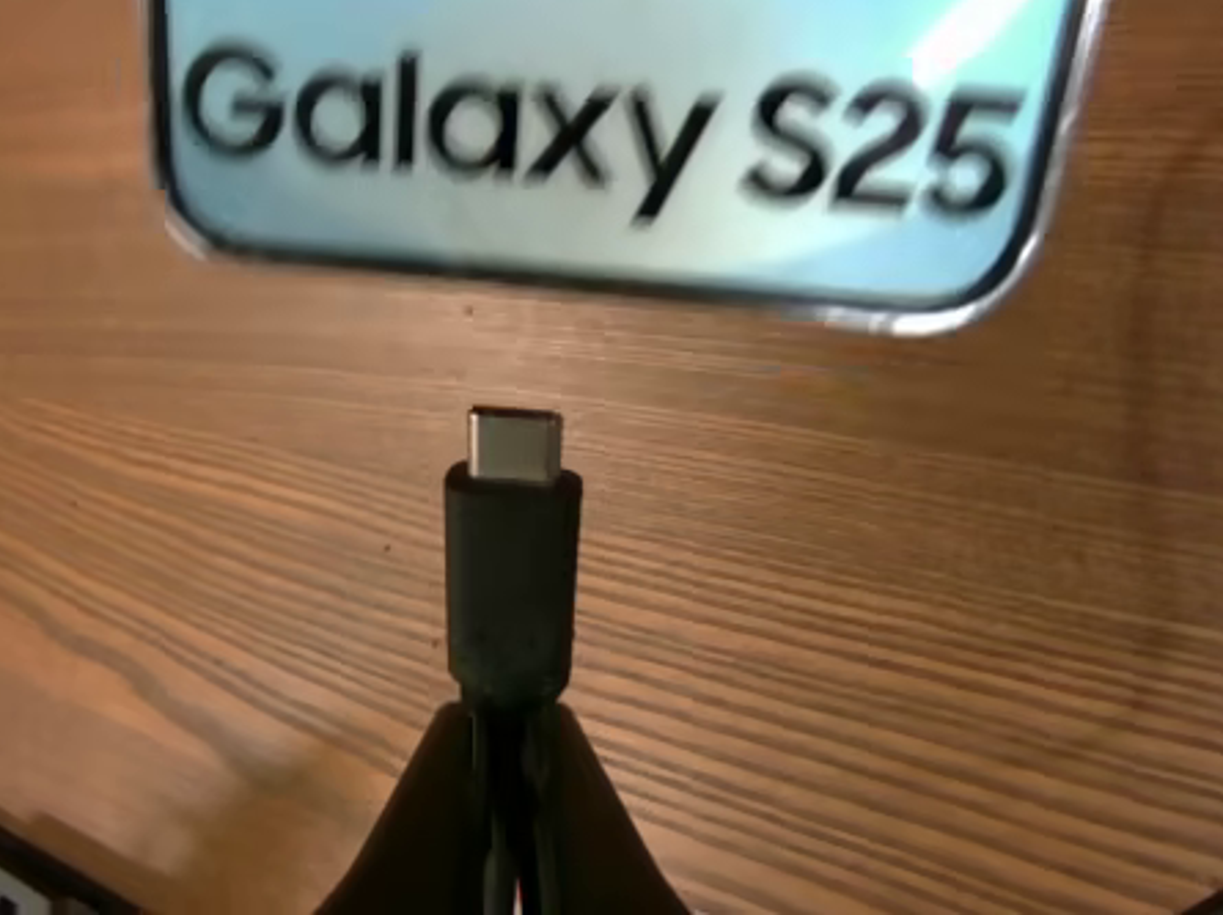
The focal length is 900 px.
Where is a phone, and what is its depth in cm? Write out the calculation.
Location: (702, 114)
Opposite edges: (155, 130), (1070, 130)
Span in the image = 1070 - 155 = 915 px
True span ≈ 7.0 cm
Depth = focal length * true span / span in the image = 900 * 7.0 / 915 = 6.9 cm
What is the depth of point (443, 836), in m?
0.065
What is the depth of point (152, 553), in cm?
43.2
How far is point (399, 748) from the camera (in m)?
0.356
